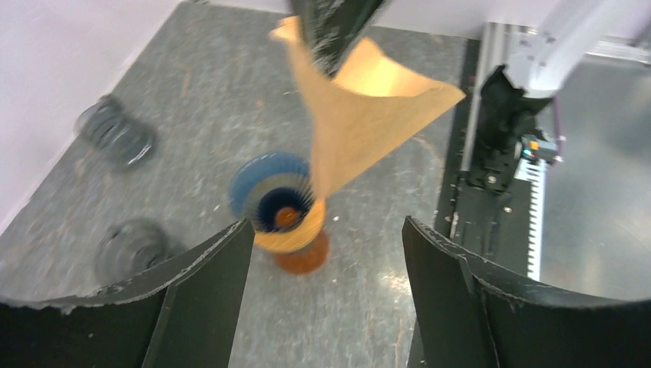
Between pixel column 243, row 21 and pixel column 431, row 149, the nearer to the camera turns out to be pixel column 431, row 149.
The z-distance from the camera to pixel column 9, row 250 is 55.6 centimeters.
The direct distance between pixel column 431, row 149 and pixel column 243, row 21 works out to 54.2 centimeters.
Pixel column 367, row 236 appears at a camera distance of 52.0 centimeters.
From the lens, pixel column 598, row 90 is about 61.0 centimeters away.
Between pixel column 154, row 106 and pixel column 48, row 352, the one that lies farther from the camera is pixel column 154, row 106.
